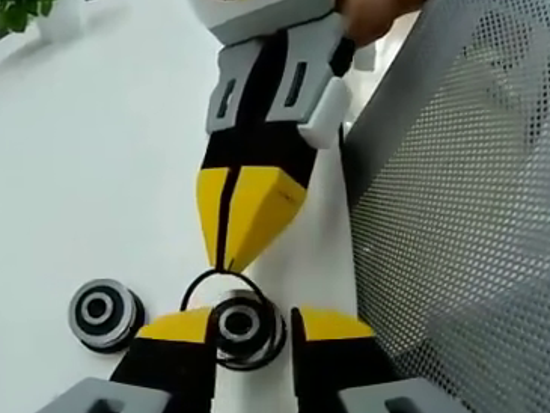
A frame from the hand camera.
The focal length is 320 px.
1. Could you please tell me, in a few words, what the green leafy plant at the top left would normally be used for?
Decorating a room
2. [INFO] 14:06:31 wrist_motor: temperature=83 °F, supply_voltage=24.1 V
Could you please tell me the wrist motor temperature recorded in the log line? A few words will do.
83 °F
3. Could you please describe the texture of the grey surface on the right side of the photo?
It is a mesh covered in many small holes.
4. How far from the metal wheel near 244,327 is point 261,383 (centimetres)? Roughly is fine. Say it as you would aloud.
three centimetres
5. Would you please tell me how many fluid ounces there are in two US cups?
There are 16 US fluid ounces in two US cups.
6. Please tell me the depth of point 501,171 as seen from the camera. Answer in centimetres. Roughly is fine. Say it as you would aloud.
fourteen centimetres
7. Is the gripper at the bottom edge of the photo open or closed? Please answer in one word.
Open
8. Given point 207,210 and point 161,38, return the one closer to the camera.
point 207,210
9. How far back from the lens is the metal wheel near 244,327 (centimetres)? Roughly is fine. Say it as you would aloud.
fifteen centimetres
